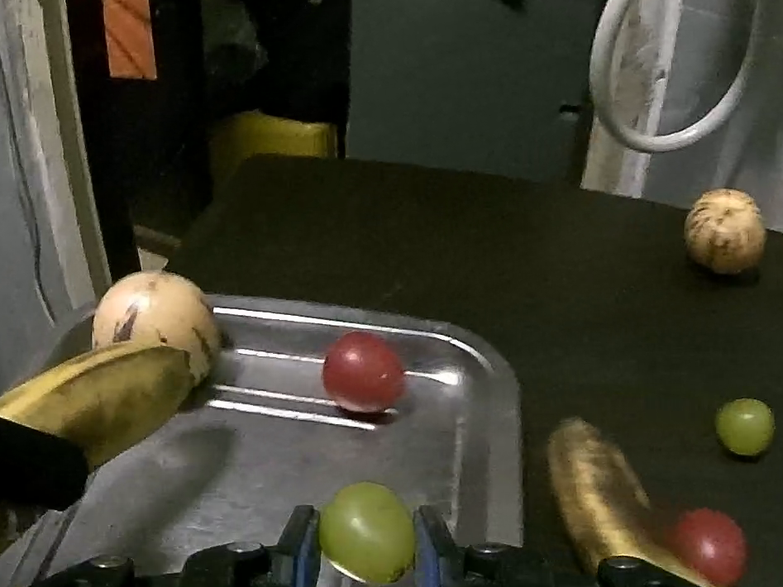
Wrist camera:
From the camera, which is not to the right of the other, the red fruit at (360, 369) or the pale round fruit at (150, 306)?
the pale round fruit
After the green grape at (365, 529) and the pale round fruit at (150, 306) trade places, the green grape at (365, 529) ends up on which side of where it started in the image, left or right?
left
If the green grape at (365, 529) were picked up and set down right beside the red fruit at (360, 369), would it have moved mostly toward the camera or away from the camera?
away from the camera
